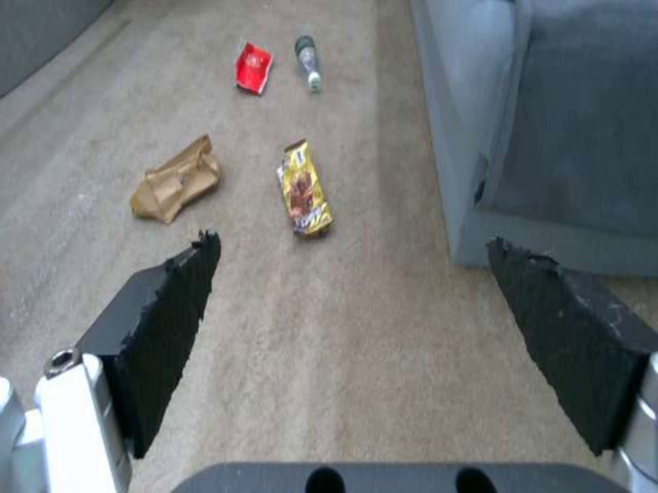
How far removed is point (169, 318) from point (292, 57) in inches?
41.20

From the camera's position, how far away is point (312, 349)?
0.479 metres

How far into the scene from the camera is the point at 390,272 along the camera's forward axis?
1.789ft

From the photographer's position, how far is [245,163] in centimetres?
73.9

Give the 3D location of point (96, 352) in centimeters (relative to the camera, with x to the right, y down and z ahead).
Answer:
(-4.7, 1.6, 6.7)

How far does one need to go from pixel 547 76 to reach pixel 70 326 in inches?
26.98

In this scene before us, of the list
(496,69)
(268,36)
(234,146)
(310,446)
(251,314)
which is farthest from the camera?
(268,36)

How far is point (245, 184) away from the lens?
2.286 ft

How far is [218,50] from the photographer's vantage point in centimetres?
109.7

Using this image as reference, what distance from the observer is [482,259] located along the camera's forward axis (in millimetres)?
520

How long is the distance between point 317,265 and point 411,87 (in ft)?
1.678

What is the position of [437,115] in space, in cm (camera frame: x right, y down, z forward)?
(20.7, -19.1, 63.5)

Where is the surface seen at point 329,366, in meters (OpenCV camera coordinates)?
(0.000, 0.123, 0.463)

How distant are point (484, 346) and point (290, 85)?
2.337ft

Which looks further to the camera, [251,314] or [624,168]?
[251,314]

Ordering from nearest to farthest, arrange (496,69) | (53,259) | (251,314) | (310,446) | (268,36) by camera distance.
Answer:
1. (496,69)
2. (310,446)
3. (251,314)
4. (53,259)
5. (268,36)

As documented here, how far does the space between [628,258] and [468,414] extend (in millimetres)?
289

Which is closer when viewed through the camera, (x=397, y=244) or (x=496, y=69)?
(x=496, y=69)

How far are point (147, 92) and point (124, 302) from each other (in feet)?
3.501

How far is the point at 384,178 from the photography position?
26.65 inches

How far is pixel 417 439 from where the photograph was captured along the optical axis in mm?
403

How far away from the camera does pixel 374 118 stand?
805 millimetres

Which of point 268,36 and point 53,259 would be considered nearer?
point 53,259
